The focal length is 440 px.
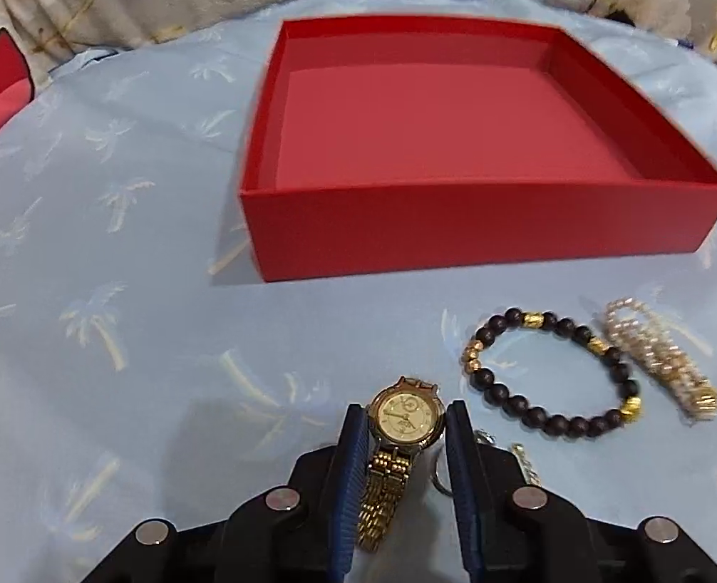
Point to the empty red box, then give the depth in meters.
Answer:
(475, 224), 0.171 meters

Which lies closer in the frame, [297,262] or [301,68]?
[297,262]

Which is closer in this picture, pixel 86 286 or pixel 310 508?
pixel 310 508

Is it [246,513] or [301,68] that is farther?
[301,68]

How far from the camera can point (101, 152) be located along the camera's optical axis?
10.60 inches

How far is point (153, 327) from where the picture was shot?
0.176 m

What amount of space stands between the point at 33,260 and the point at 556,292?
0.284 metres

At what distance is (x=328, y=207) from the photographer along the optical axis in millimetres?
160

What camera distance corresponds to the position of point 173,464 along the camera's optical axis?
137mm

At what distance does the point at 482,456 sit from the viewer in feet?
0.299

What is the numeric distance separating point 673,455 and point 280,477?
5.78 inches

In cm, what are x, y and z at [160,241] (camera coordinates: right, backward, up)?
(-10.3, -21.0, 2.6)

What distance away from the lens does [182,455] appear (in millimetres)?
139

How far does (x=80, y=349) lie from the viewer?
168 millimetres

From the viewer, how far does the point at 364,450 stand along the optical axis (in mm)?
108

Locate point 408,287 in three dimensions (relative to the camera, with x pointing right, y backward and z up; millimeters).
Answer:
(21, -187, 2)

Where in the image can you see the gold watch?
(402, 418)

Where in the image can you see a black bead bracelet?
(550,374)

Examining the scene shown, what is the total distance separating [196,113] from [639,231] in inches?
11.75

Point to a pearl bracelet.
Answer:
(661, 358)

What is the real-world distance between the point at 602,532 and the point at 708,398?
0.380 ft
